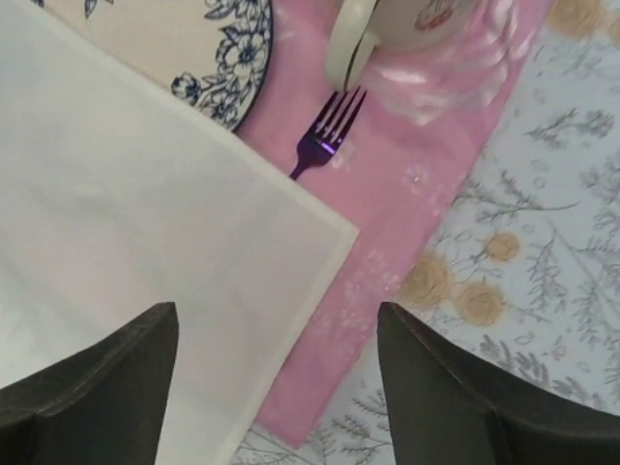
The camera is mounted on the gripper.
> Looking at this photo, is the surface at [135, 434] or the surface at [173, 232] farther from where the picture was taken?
The surface at [173, 232].
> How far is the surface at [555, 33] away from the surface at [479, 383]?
335 millimetres.
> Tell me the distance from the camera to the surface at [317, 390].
328 millimetres.
